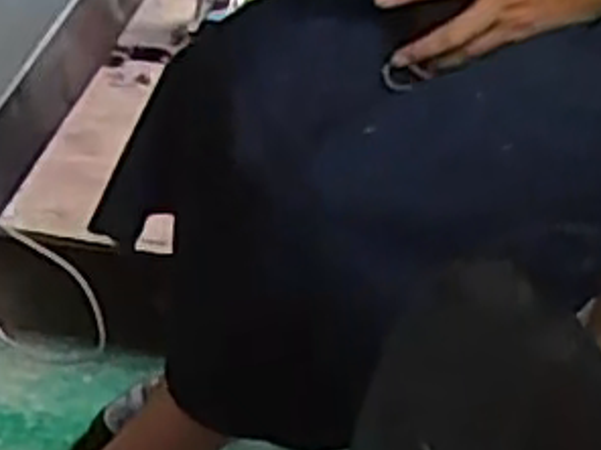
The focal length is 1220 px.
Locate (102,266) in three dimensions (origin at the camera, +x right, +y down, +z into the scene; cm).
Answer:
(-22.6, 4.7, 137.6)

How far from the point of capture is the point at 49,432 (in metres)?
1.378

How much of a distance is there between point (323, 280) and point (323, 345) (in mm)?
71

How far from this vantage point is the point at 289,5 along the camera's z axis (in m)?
1.041

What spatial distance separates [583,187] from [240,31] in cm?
31.1

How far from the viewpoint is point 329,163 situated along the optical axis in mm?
951

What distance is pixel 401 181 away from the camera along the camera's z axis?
942mm

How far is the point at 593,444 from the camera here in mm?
724

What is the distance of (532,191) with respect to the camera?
960mm

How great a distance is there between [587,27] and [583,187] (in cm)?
12.6

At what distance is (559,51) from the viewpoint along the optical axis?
0.971 meters

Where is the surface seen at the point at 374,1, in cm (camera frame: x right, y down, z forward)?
(5.9, -18.3, 102.5)

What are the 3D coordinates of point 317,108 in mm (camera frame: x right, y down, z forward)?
(14, -104, 1105)

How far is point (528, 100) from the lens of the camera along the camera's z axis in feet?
3.097

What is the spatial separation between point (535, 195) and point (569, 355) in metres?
0.239

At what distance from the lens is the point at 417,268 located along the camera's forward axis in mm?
981
